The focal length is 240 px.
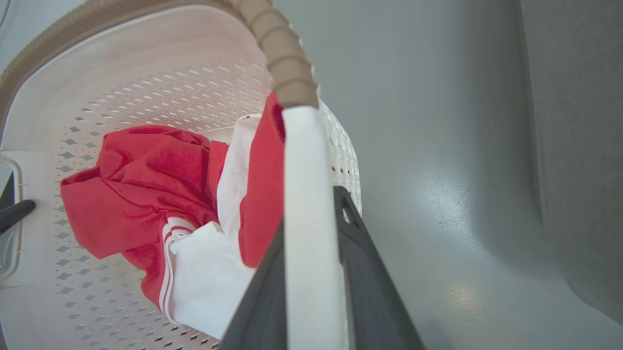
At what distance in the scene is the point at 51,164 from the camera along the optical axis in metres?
0.19

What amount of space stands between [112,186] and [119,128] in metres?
0.06

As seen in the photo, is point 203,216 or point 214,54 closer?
point 214,54

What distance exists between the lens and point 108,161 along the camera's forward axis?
0.19 metres

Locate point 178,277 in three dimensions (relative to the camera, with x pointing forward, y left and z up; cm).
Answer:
(17.0, 9.7, -7.6)

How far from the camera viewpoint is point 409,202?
0.25 m

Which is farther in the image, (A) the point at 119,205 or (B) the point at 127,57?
(A) the point at 119,205

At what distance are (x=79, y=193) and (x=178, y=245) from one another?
0.316ft

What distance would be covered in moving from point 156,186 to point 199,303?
9.5 cm

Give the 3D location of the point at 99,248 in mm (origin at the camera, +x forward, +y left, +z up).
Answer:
(183, 171, -61)

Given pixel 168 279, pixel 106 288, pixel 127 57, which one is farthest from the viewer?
pixel 106 288

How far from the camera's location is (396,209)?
0.830 feet

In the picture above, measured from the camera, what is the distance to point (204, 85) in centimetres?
17.3

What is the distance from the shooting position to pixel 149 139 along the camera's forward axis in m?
0.20

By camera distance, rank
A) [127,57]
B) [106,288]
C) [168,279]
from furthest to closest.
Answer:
[106,288] → [168,279] → [127,57]

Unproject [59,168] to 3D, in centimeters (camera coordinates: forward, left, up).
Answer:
(19.8, 22.3, 0.4)

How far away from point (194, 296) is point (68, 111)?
16.9cm

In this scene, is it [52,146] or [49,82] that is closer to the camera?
[49,82]

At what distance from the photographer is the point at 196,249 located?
0.550 feet

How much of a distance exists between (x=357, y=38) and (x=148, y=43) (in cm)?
20.5

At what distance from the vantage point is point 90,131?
0.20 metres

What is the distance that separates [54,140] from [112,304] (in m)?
0.15

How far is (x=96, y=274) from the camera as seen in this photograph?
21.1 cm
